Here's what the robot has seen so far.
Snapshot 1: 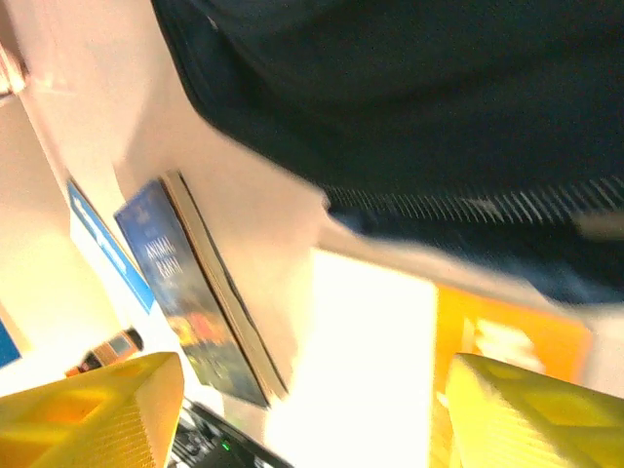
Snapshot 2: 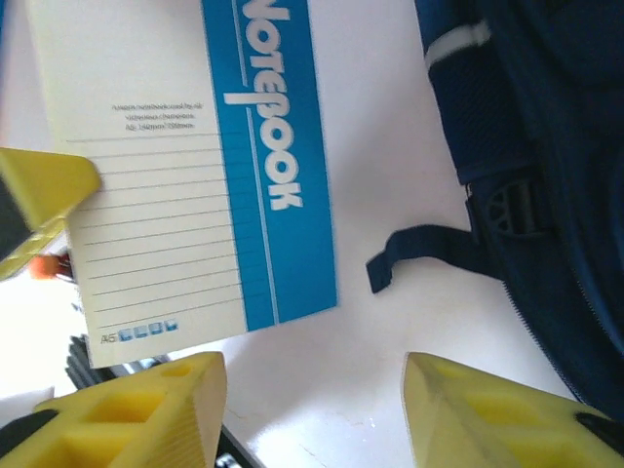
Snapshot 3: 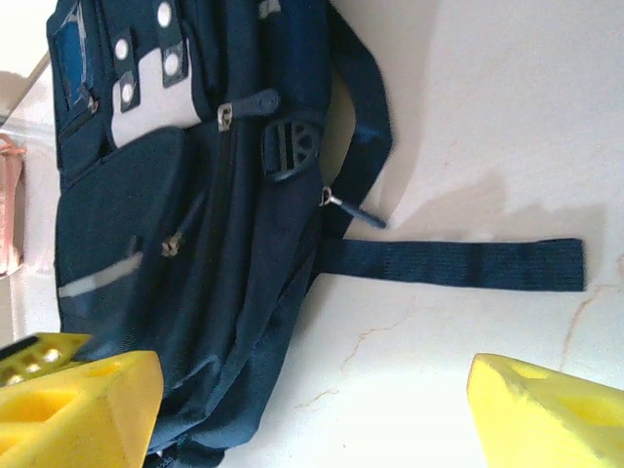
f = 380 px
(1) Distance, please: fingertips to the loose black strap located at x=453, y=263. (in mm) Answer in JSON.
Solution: {"estimate_mm": 139}
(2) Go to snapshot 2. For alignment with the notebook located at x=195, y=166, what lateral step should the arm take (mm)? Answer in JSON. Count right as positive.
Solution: {"right_mm": -61}
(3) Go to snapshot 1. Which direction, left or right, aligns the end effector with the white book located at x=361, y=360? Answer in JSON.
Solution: {"estimate": "right"}
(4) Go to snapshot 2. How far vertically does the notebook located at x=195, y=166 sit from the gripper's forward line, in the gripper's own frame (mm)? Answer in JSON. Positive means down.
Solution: {"down_mm": -16}
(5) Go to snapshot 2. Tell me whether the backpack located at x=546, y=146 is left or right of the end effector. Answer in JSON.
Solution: {"estimate": "right"}
